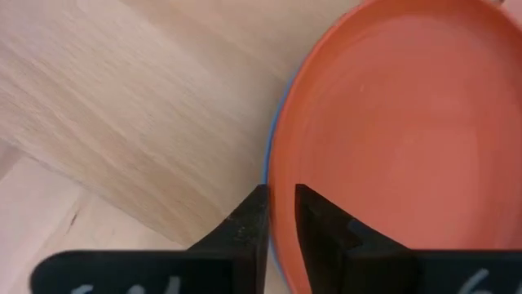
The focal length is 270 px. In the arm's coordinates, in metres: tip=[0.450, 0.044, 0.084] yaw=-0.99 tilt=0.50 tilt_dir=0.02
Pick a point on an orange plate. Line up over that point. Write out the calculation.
Orange plate: pixel (397, 137)
Where the gripper would land: (275, 190)
Gap right in the picture: about 0.077 m
Gap up in the picture: about 0.026 m
Picture right, in the arm's axes = (cos(yaw), sin(yaw)) = (cos(-0.99), sin(-0.99)) = (0.549, -0.836)
Picture up, in the arm's axes = (-sin(yaw), cos(yaw)) = (0.836, 0.549)
Move = gap right * picture right + gap up * picture up = 0.077 * (0.549, -0.836) + 0.026 * (0.836, 0.549) = (0.064, -0.050) m
Target = tip + move = (0.450, 0.044) + (0.064, -0.050) = (0.514, -0.006) m
Length of the move = sqrt(0.064^2 + (-0.050)^2) = 0.081 m
Lined up to begin with (within 0.02 m)? 0.081 >= 0.02, so no
